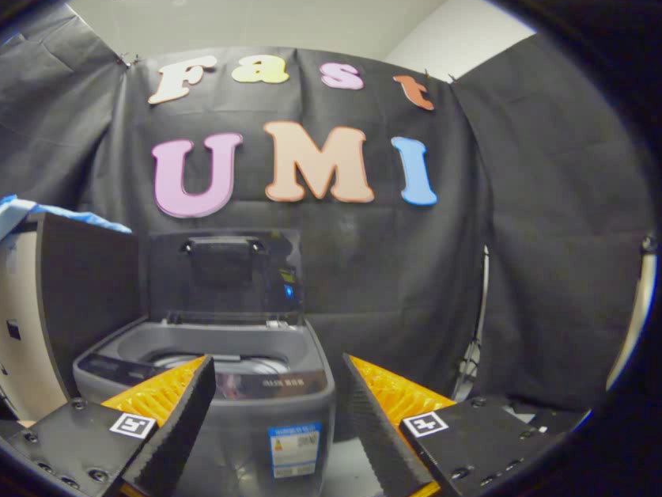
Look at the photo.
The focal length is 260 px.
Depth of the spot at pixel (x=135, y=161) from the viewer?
642 millimetres
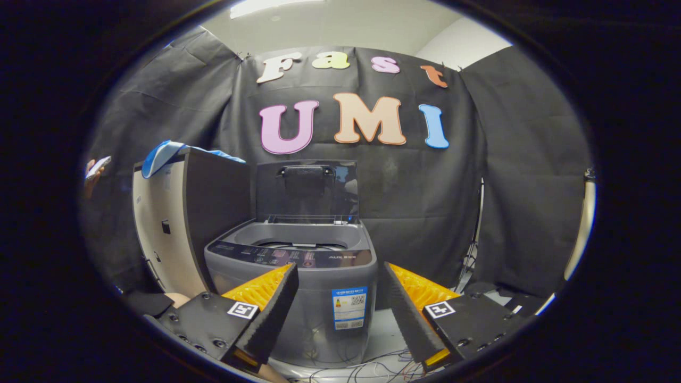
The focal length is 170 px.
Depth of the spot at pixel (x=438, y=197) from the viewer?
756 millimetres
